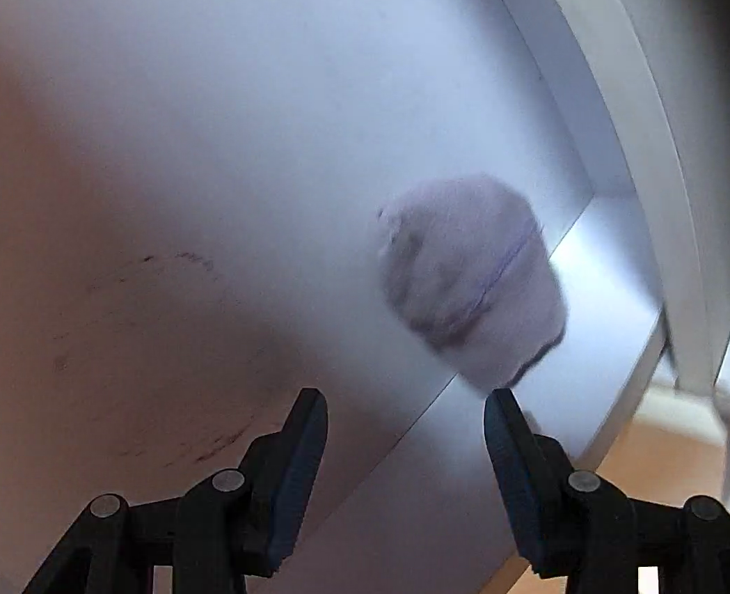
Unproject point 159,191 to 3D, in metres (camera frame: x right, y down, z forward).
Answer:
(-0.058, -0.028, 0.108)

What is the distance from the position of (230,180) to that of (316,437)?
2.91 inches

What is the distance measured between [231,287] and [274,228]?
22 millimetres

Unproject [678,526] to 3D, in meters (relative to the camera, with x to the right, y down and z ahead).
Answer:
(0.056, 0.043, 0.055)

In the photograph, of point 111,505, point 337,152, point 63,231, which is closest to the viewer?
point 111,505

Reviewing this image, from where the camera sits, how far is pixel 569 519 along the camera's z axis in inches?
2.49

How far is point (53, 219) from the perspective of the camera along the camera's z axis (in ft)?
0.305

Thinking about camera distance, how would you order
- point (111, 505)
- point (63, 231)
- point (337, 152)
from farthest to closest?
point (337, 152) > point (63, 231) > point (111, 505)

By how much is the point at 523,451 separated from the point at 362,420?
3.29 inches

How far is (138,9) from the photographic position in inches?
3.59

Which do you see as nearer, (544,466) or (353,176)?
(544,466)

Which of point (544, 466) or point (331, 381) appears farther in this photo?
point (331, 381)

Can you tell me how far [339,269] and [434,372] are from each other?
61 mm

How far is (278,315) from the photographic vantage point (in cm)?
13.3

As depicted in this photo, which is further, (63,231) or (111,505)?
(63,231)

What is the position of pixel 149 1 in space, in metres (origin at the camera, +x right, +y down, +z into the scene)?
(-0.065, -0.084, 0.092)

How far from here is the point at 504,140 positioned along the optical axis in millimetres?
169

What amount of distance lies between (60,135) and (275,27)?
72 mm

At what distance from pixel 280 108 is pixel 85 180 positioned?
61 millimetres

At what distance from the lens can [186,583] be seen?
0.156ft

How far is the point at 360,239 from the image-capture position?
142mm

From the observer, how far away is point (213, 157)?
11.3cm

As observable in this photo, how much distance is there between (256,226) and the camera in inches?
4.89
